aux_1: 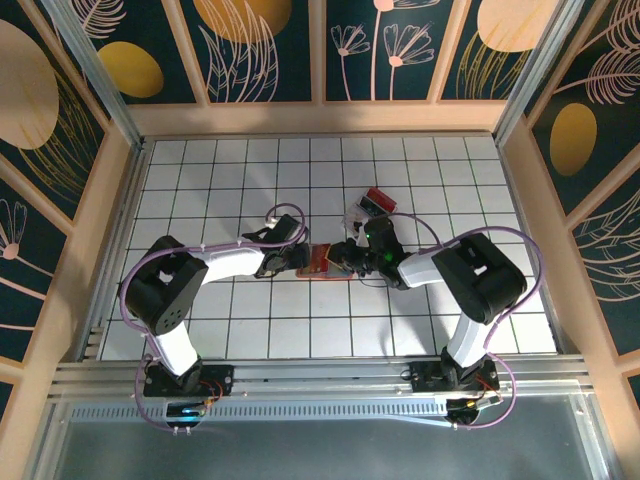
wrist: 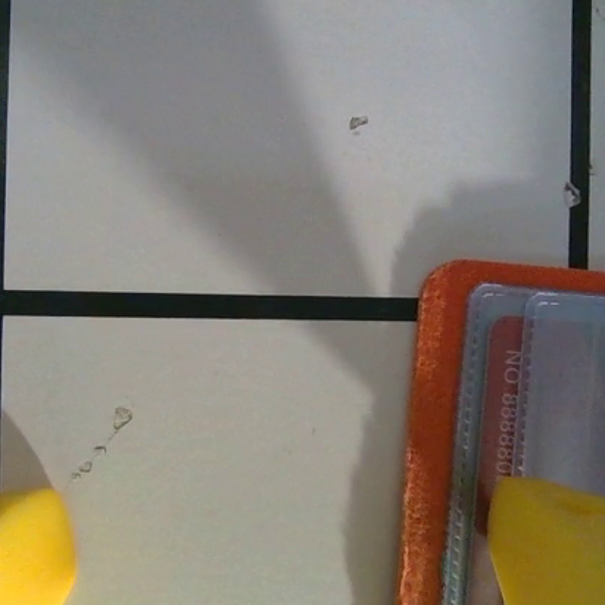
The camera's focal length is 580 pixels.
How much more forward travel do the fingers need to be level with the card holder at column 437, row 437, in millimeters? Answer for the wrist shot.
7
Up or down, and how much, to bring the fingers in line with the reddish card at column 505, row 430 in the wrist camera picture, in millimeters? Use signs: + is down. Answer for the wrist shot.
-10
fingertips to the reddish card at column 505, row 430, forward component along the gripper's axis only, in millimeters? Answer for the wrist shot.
7
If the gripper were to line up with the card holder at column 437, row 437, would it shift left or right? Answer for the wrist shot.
right
